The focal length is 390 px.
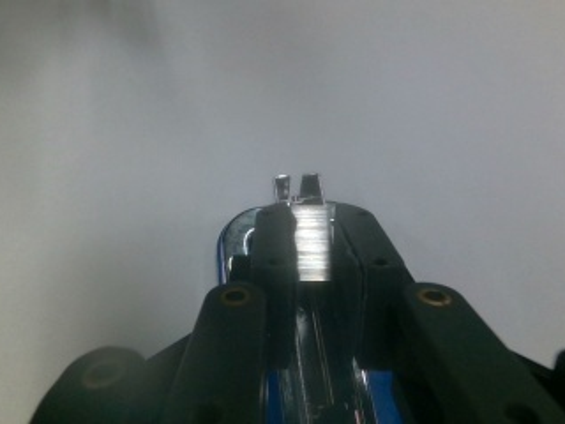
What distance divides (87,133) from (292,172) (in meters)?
0.099

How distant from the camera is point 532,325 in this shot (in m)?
0.138

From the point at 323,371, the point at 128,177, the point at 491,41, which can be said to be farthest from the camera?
the point at 491,41

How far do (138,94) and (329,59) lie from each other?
10.2cm

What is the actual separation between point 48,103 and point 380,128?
6.46 inches

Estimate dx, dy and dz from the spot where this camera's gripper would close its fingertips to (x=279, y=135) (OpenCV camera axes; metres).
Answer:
(-0.008, -0.042, 0.068)

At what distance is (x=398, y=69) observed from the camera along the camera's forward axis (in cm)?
20.4

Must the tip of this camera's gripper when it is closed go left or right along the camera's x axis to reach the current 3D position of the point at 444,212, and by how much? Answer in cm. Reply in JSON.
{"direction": "right", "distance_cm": 6.0}

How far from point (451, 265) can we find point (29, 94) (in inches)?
8.41

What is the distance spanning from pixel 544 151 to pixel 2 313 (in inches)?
9.28

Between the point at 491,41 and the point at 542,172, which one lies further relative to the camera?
the point at 491,41

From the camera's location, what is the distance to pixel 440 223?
158 millimetres

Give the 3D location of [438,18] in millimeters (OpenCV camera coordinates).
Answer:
(92, -115, 227)

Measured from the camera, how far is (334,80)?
19.9 centimetres

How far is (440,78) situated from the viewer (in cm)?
20.1

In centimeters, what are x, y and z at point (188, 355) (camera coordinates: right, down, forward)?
(-1.4, 2.1, 5.6)

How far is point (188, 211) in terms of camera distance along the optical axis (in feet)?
0.522

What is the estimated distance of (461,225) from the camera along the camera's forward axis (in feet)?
0.518

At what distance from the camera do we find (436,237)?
155 mm

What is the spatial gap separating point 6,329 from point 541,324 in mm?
191

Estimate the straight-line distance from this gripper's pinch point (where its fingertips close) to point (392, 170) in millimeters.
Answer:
76

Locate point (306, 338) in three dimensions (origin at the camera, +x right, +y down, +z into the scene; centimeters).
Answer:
(0.5, 2.8, 8.6)

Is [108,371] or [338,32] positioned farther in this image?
[338,32]

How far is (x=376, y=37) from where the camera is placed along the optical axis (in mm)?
217

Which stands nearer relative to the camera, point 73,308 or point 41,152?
point 73,308

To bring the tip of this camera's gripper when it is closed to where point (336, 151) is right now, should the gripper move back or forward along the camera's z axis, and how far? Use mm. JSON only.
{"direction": "forward", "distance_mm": 63}

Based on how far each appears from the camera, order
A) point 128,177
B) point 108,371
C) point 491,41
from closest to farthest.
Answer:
1. point 108,371
2. point 128,177
3. point 491,41
